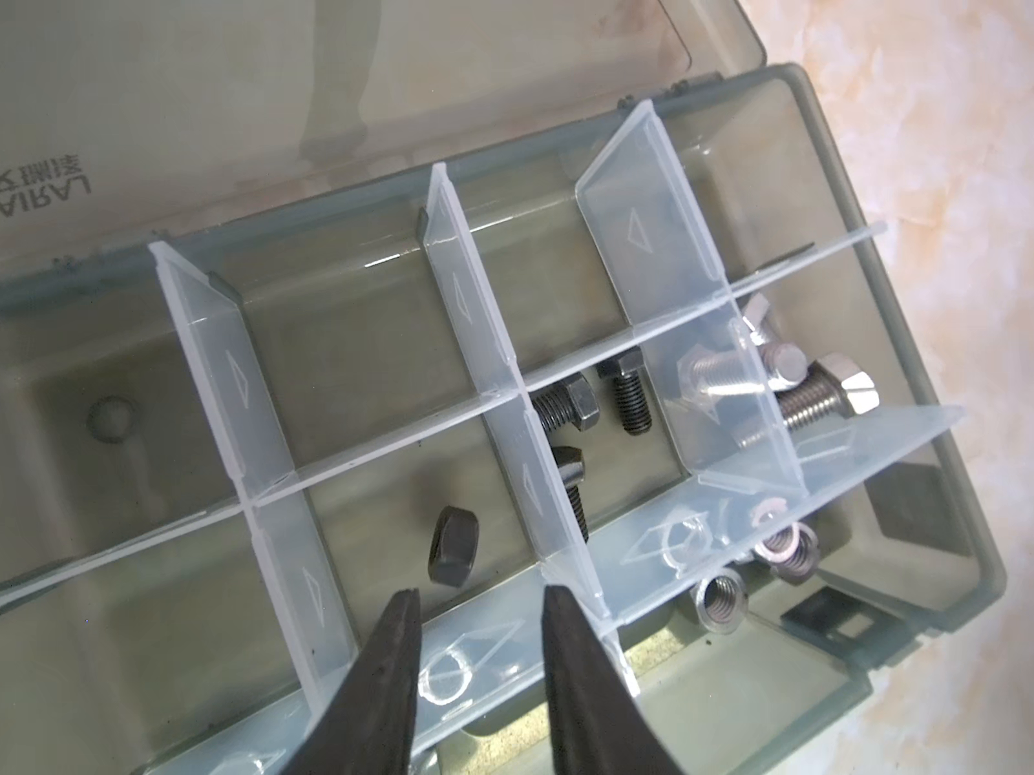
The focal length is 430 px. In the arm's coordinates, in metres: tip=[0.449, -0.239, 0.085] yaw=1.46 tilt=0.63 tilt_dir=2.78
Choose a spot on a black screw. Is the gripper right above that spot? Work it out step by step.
Black screw: pixel (623, 372)
Where the gripper would land: (441, 553)
Offset right in the image ~ 0.069 m
Offset up in the image ~ 0.059 m
Image right, in the arm's axes = (cos(yaw), sin(yaw)) = (cos(1.46), sin(1.46)) = (0.111, 0.994)
Image up, in the arm's axes = (-sin(yaw), cos(yaw)) = (-0.994, 0.111)
Move = offset right * image right + offset up * image up = 0.069 * (0.111, 0.994) + 0.059 * (-0.994, 0.111) = (-0.051, 0.075) m
Goal = tip + move = (0.449, -0.239) + (-0.051, 0.075) = (0.398, -0.164) m
Length of the move = sqrt((-0.051)**2 + 0.075**2) = 0.091 m
Lined up (within 0.02 m)? 0.091 >= 0.02, so no
